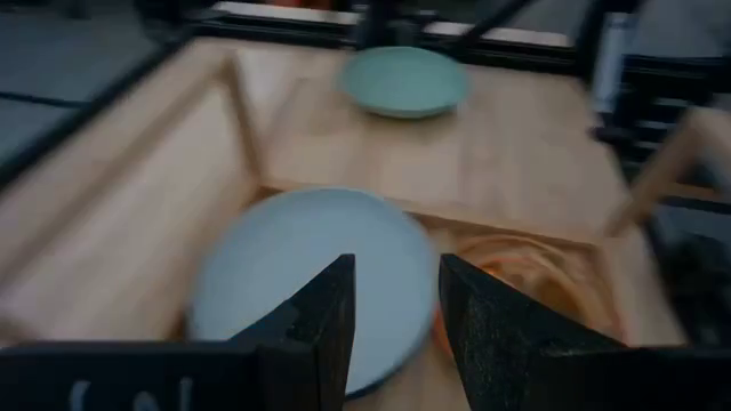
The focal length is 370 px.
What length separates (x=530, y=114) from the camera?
57.8 centimetres

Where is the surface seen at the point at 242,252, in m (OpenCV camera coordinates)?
(-0.114, 0.040, 0.336)

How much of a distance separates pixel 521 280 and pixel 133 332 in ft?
1.162

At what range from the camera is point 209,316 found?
28.5 cm

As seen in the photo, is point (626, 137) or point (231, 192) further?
point (626, 137)

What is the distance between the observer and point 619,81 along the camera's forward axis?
0.661 m

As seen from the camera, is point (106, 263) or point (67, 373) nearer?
point (67, 373)

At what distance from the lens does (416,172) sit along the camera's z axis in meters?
0.468

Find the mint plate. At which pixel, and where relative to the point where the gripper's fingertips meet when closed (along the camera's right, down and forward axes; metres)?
(402, 79), offset (0.048, -0.235, 0.507)

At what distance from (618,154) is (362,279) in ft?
1.394

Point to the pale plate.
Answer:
[296,274]

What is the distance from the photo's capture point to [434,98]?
573 millimetres

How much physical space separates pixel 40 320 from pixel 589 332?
1.368ft

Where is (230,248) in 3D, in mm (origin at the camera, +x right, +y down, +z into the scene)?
(-124, 36, 331)

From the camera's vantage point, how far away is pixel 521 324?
0.213ft

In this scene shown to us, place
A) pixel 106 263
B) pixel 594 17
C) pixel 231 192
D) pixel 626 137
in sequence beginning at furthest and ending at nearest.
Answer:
pixel 594 17 > pixel 626 137 > pixel 231 192 > pixel 106 263

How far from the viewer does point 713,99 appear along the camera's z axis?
25.90 inches

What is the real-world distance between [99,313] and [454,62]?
0.595 metres

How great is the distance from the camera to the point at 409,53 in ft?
2.137
